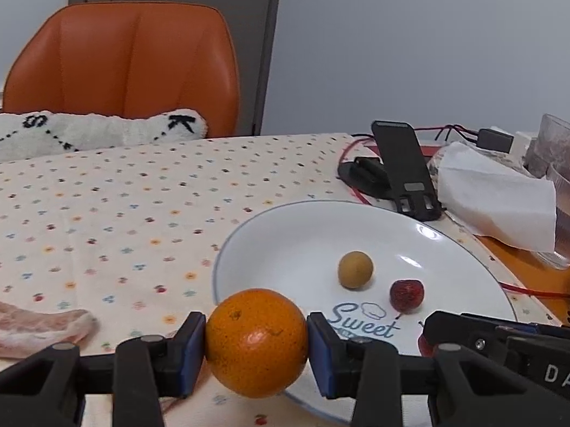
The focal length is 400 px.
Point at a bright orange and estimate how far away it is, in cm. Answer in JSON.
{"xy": [256, 334], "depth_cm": 13.2}
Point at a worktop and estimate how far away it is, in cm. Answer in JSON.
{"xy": [46, 222], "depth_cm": 32.3}
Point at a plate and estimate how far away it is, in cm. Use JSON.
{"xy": [274, 243], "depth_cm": 29.4}
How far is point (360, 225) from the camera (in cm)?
32.3
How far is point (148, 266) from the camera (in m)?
0.294
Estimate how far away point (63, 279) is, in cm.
26.8
